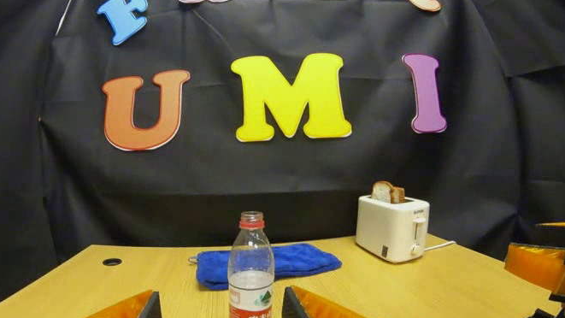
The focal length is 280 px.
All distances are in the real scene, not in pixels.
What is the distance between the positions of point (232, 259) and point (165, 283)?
287mm

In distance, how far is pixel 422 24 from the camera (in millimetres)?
839

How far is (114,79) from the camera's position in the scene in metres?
0.740

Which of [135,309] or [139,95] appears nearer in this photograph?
[135,309]

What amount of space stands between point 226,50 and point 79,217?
773 mm

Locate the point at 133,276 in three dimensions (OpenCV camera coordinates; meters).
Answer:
(-0.309, 0.286, 0.469)

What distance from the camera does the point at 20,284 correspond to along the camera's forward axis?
452 millimetres

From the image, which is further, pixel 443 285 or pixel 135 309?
pixel 443 285

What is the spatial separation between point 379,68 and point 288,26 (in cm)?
32.2

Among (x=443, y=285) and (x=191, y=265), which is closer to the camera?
(x=443, y=285)

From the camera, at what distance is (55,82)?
68.6 centimetres

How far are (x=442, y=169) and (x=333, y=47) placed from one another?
1.842 ft

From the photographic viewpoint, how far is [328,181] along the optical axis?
0.754m

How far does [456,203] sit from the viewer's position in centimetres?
78.5

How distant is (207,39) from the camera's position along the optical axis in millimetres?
770

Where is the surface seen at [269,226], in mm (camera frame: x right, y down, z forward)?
(-32, 213, 735)

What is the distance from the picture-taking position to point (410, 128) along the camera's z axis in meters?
0.797

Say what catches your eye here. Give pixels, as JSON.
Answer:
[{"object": "water bottle", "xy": [251, 279]}]
